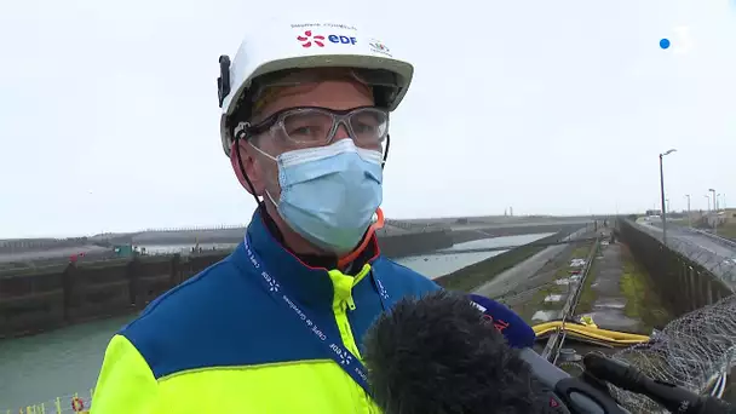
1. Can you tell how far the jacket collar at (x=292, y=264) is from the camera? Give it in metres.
0.805
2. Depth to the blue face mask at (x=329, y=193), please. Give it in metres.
0.859
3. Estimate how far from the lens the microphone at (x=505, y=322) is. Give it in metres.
0.807
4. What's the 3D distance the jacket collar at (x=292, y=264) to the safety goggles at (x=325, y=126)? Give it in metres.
0.154
